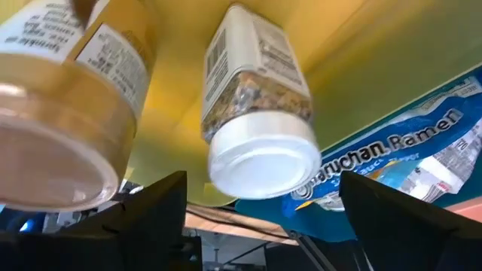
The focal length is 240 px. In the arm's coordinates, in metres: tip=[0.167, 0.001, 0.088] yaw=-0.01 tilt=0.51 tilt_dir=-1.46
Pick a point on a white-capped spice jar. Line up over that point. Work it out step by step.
White-capped spice jar: at (256, 113)
Spot straight below the gripper: (265, 178)
Offset right in the picture: about -0.003 m
Offset up in the picture: about 0.027 m
Picture right, in the arm's axes = (cos(yaw), sin(yaw)) = (cos(-0.01), sin(-0.01)) = (1.000, -0.010)
Picture up, in the arm's axes = (-sin(yaw), cos(yaw)) = (0.010, 1.000)
Move = offset right * picture right + offset up * picture up = -0.003 * (1.000, -0.010) + 0.027 * (0.010, 1.000) = (-0.003, 0.027) m
Target = tip + move = (0.167, 0.001) + (-0.003, 0.027) = (0.164, 0.028) m
Distance to move = sqrt((-0.003)^2 + 0.027^2) = 0.027 m
Lined up before moving (within 0.02 m)? 0.027 >= 0.02, so no
